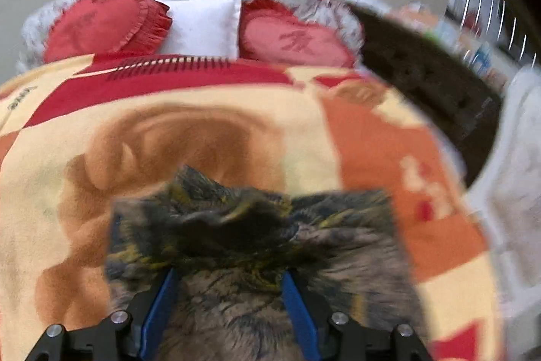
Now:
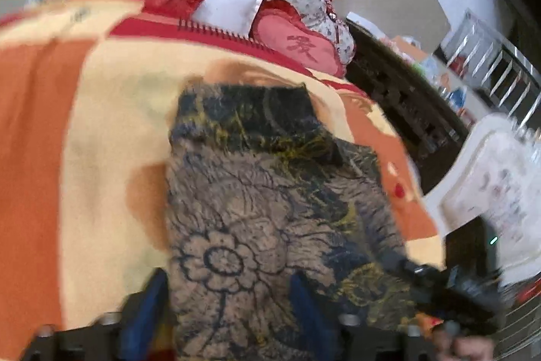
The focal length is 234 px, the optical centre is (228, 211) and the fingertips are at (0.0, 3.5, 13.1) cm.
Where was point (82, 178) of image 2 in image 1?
[7, 285]
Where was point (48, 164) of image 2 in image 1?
out of view
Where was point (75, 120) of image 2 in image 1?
out of view
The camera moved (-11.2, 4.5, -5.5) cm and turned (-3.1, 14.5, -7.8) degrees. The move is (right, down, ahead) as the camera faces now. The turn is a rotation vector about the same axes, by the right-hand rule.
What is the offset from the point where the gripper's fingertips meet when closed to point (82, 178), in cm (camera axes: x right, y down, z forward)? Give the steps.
In image 1: (7, 285)
Lens distortion: too large to triangulate
Estimated depth: about 11.9 cm
Right of the camera: about -8.7 cm
Down from the camera: about -1.9 cm
From the fingertips = (right, down, depth) - fingertips = (-8.7, -1.9, 11.9) - (0.0, 3.5, 13.1) = (-8.7, -5.4, -1.2) cm
Between the fingers? no
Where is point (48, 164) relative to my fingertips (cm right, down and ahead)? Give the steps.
In image 1: out of view, so can't triangulate
Estimated depth: about 11.1 cm
Right of the camera: about -11.1 cm
Down from the camera: about -2.9 cm
From the fingertips = (right, down, depth) - fingertips = (-11.1, -2.9, 11.1) - (0.0, 3.5, 13.1) = (-11.1, -6.4, -2.0) cm
Between the fingers? no
